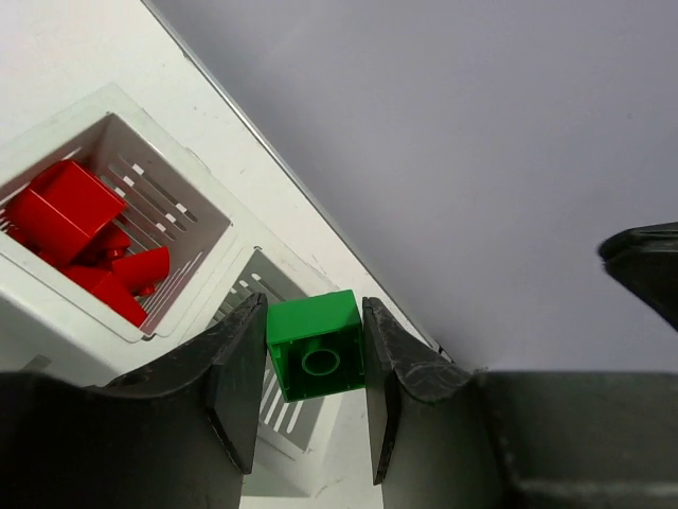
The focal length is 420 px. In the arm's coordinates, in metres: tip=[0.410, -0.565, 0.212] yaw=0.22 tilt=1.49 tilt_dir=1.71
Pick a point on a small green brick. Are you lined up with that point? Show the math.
Small green brick: pixel (314, 333)
Where the gripper would land if lowered straight down: (316, 305)
Offset right in the image ≈ -0.006 m
Offset up in the image ≈ -0.014 m
Image right, in the arm's axes = (cos(yaw), sin(yaw)) = (cos(0.22), sin(0.22)) = (0.976, 0.218)
Image up, in the arm's axes = (-sin(yaw), cos(yaw)) = (-0.218, 0.976)
Move = offset right × image right + offset up × image up = -0.006 × (0.976, 0.218) + (-0.014) × (-0.218, 0.976) = (-0.003, -0.015) m
Goal = tip + move = (0.410, -0.565) + (-0.003, -0.015) = (0.407, -0.580) m
Length of the move = √((-0.003)² + (-0.015)²) = 0.015 m
Lined up (within 0.02 m)? 0.015 < 0.02, so yes
